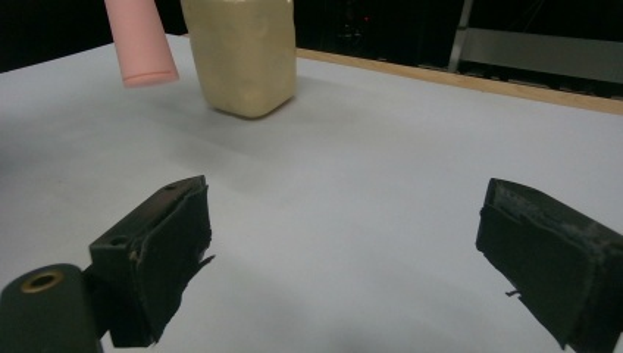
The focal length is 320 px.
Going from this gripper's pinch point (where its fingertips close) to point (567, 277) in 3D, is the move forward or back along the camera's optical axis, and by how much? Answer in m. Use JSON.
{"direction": "back", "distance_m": 0.048}

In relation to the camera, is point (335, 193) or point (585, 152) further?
point (585, 152)

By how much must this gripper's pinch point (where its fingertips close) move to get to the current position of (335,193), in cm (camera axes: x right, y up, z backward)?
(0.9, -0.6, -12.1)

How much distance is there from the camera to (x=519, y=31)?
4.695 feet

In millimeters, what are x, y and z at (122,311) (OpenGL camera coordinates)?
(-37, -27, -63)

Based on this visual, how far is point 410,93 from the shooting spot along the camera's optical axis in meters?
0.369

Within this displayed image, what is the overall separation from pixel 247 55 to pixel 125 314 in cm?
25.5

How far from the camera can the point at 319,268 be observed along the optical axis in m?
0.183

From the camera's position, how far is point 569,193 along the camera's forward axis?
22.4cm

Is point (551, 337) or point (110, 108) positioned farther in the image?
point (110, 108)

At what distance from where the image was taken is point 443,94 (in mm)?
362

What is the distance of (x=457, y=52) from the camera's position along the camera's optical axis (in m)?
1.532

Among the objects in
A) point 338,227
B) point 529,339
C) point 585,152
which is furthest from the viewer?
point 585,152

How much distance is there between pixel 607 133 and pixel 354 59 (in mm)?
342

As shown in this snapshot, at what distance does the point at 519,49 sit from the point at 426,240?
161.0 centimetres

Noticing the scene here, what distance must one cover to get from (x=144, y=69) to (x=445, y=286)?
0.206 meters

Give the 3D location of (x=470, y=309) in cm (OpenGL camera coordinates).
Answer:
(8.1, -6.7, -16.0)

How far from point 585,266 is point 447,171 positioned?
0.649 ft

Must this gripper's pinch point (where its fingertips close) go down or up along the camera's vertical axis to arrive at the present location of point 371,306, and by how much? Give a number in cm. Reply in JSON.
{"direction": "down", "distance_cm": 6.0}

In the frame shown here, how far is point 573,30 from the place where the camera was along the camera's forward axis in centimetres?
135.3

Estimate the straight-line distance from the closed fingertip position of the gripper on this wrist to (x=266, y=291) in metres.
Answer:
0.088

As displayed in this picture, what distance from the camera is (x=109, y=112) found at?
1.147 feet

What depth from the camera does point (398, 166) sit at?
0.256m

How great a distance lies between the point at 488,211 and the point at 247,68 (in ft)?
0.818

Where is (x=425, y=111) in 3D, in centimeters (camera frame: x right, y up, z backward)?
(11.9, 6.8, -33.2)

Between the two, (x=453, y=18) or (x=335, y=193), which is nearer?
(x=335, y=193)

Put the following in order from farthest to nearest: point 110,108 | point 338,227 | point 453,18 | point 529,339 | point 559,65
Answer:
point 453,18
point 559,65
point 110,108
point 338,227
point 529,339
